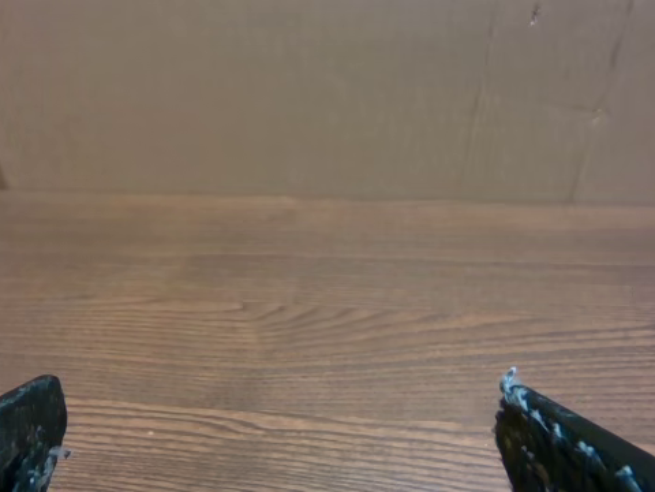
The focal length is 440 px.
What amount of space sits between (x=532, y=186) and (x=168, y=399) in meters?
0.532

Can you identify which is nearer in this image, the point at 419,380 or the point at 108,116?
the point at 419,380

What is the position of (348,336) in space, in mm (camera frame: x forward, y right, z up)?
(374, 17, -76)

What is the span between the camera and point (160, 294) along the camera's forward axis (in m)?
0.418

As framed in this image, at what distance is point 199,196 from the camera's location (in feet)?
2.067

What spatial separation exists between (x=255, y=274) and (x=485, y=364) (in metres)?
0.229

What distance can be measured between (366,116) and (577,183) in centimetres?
29.6

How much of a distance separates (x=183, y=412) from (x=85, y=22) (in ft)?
1.644

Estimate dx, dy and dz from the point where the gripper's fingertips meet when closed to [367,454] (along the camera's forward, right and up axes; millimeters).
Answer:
(184, 34, -96)

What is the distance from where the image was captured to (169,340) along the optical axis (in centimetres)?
36.0

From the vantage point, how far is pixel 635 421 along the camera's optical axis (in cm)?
31.1

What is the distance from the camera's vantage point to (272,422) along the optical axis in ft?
0.967

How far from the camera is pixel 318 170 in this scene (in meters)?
0.614

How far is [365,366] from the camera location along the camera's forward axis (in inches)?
13.58

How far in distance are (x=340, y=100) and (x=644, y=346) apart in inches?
15.99

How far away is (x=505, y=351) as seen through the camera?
0.365 metres

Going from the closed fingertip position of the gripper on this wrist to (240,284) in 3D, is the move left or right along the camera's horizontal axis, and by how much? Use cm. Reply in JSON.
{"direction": "left", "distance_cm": 7.7}

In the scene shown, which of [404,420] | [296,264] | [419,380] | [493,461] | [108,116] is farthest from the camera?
[108,116]

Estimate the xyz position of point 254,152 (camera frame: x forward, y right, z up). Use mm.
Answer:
(604, -101, 128)

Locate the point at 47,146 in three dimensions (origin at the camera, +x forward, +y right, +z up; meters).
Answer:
(0.605, -0.406, 0.144)

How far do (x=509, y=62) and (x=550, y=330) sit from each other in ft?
1.085

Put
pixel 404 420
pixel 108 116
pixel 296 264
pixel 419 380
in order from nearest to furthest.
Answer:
pixel 404 420
pixel 419 380
pixel 296 264
pixel 108 116

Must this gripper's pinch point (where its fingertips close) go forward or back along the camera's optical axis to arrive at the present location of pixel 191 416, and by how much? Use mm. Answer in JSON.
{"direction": "forward", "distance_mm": 201}

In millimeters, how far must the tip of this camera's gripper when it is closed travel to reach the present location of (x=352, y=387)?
243

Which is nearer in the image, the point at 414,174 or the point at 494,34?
the point at 494,34

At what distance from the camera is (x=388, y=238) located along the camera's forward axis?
52.7 centimetres

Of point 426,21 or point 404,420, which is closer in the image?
point 404,420
